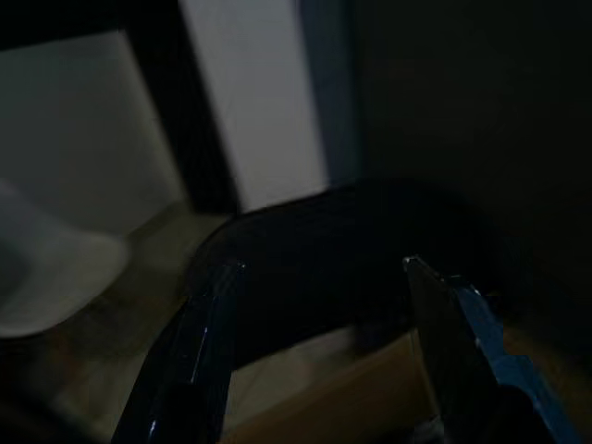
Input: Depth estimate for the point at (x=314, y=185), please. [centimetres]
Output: 49.6 cm
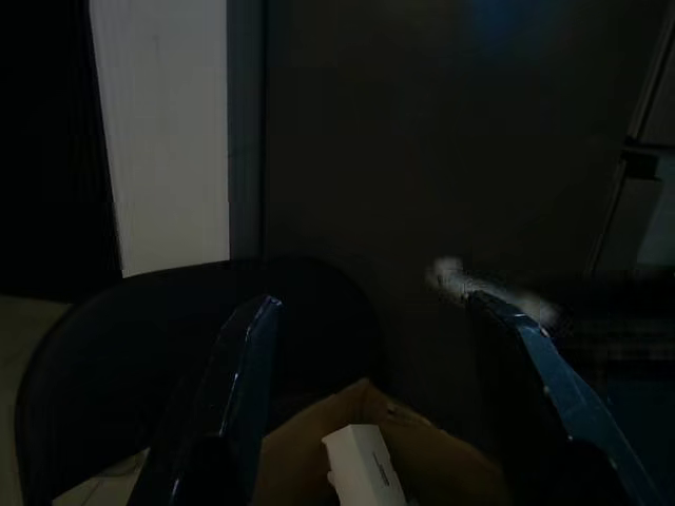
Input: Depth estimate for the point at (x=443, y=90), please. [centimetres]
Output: 54.7 cm
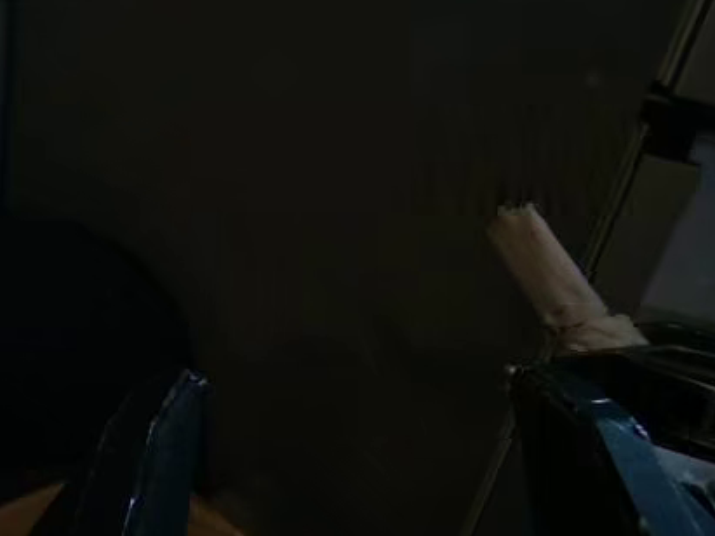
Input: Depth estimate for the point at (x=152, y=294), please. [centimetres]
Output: 52.1 cm
